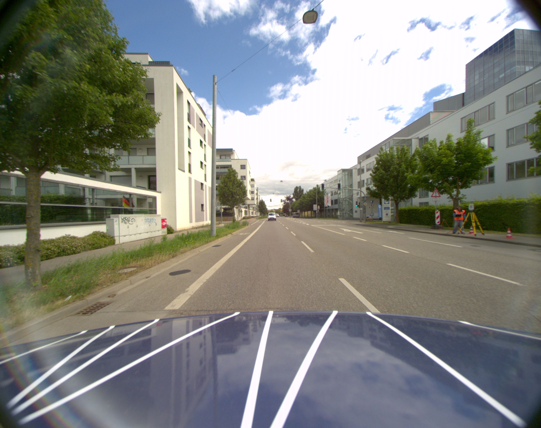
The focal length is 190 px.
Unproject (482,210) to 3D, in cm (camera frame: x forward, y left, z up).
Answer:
(1526, -1691, 49)

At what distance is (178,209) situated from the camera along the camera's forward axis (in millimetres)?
18321

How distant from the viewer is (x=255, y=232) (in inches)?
702

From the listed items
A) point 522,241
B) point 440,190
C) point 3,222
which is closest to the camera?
point 522,241

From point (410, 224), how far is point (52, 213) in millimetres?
30286

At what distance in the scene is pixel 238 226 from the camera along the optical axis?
20.6 m

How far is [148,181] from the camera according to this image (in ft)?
65.9

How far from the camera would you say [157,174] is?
1790cm

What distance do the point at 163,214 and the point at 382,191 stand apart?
81.1ft

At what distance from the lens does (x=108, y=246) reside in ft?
32.5

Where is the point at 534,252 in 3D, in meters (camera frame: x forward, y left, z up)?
(7.37, -10.21, -1.42)

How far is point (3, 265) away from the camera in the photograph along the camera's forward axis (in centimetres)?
587

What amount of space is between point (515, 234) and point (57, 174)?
20.6 m

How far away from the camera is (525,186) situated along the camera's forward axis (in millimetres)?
19327

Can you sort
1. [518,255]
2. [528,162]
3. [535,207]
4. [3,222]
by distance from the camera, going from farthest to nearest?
[528,162] → [535,207] → [3,222] → [518,255]

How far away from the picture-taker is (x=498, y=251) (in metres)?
7.53

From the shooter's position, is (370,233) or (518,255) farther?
(370,233)

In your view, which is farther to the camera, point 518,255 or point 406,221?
point 406,221

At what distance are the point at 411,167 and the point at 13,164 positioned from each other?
90.4 feet

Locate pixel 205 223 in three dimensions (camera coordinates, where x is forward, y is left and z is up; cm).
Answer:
(2626, 919, -100)

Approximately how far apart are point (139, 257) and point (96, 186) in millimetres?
7593

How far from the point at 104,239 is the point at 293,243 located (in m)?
9.89

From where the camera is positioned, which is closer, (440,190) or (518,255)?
(518,255)
